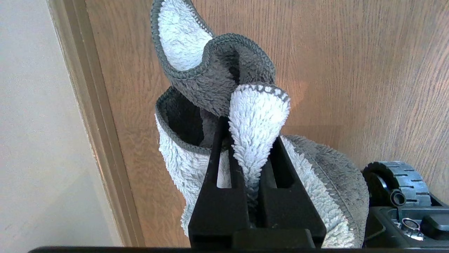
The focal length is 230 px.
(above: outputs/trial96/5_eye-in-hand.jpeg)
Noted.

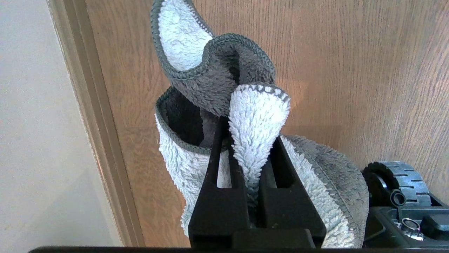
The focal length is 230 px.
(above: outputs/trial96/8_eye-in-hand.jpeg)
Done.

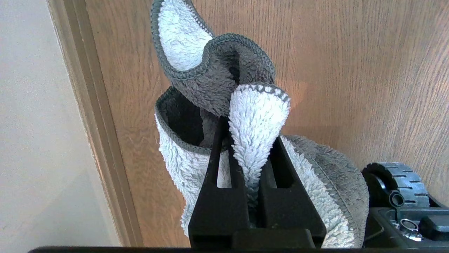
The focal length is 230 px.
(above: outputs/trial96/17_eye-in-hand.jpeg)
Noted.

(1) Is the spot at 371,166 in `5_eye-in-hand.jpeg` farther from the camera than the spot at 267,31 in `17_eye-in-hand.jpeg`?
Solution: yes
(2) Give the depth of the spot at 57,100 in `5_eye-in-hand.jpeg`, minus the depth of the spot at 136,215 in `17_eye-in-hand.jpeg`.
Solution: -25.3 centimeters
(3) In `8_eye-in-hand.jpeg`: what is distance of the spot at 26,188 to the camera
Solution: 30.6 centimeters
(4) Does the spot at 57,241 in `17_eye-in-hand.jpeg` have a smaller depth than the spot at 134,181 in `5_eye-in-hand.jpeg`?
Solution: yes
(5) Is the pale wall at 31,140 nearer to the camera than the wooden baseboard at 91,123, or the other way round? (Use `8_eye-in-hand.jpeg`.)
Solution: the pale wall
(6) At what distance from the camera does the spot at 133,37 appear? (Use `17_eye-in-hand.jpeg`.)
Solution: 42.1 centimeters
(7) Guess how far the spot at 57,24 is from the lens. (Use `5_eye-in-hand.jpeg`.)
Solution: 34.7 centimeters
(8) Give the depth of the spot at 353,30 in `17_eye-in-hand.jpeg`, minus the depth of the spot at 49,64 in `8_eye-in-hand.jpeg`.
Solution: 8.0 centimeters
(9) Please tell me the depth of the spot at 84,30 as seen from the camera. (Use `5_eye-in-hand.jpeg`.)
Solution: 39.4 centimeters
